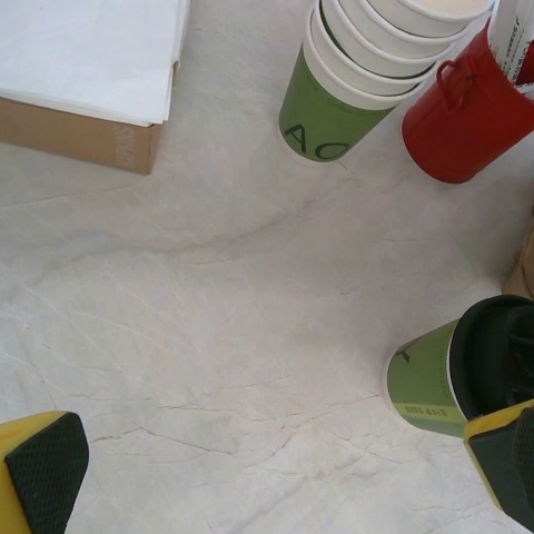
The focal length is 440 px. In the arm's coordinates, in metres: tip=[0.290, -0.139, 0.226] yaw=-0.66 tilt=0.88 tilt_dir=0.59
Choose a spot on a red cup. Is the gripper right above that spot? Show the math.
Red cup: at (472, 116)
Spot straight below the gripper: (180, 434)
Offset right in the image ≈ 0.194 m
Offset up in the image ≈ 0.233 m
Image right, in the arm's axes = (cos(yaw), sin(yaw)) = (cos(-0.66), sin(-0.66)) = (0.790, -0.613)
Image up, in the arm's axes = (-sin(yaw), cos(yaw)) = (0.613, 0.790)
Move = offset right × image right + offset up × image up = 0.194 × (0.790, -0.613) + 0.233 × (0.613, 0.790) = (0.296, 0.065) m
Goal = tip + move = (0.290, -0.139) + (0.296, 0.065) = (0.586, -0.074) m
Distance to move = √(0.296² + 0.065²) = 0.303 m
Lined up (within 0.02 m)? 0.303 ≥ 0.02, so no
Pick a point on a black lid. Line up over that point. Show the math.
Black lid: at (516, 353)
Spot straight below the gripper: (180, 434)
Offset right in the image ≈ 0.155 m
Offset up in the image ≈ 0.039 m
Image right, in the arm's axes = (cos(yaw), sin(yaw)) = (cos(-0.66), sin(-0.66)) = (0.790, -0.613)
Image up, in the arm's axes = (-sin(yaw), cos(yaw)) = (0.613, 0.790)
Move = offset right × image right + offset up × image up = 0.155 × (0.790, -0.613) + 0.039 × (0.613, 0.790) = (0.146, -0.064) m
Goal = tip + move = (0.290, -0.139) + (0.146, -0.064) = (0.436, -0.203) m
Distance to move = √(0.146² + (-0.064)²) = 0.159 m
Lined up already (within 0.02 m)? 0.159 ≥ 0.02, so no
